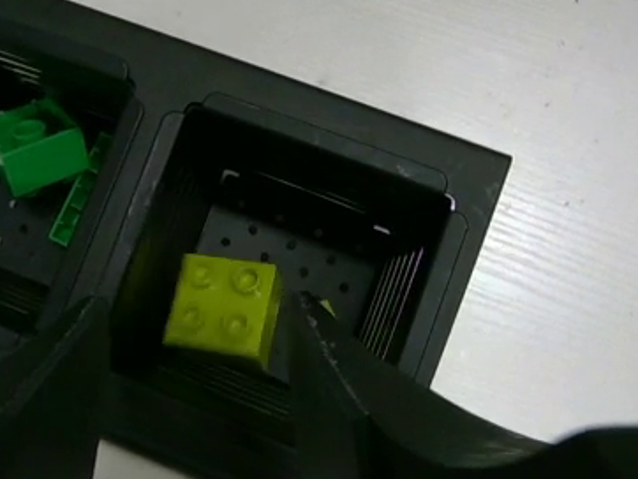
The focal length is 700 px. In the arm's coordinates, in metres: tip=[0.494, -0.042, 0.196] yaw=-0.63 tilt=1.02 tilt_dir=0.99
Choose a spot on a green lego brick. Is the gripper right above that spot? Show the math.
Green lego brick: at (228, 298)
Going straight down, the gripper lands at: (224, 314)
Offset right in the image ~ 0.001 m
Offset up in the image ~ 0.005 m
Image right, in the arm's axes = (cos(yaw), sin(yaw)) = (cos(-0.63), sin(-0.63)) = (0.808, -0.589)
Image up, in the arm's axes = (-sin(yaw), cos(yaw)) = (0.589, 0.808)
Move = offset right * image right + offset up * image up = 0.001 * (0.808, -0.589) + 0.005 * (0.589, 0.808) = (0.004, 0.003) m
Goal = tip + move = (0.494, -0.042) + (0.004, 0.003) = (0.498, -0.039) m
Length of the move = sqrt(0.004**2 + 0.003**2) = 0.005 m
Lined up (within 0.02 m)? 0.005 < 0.02, so yes
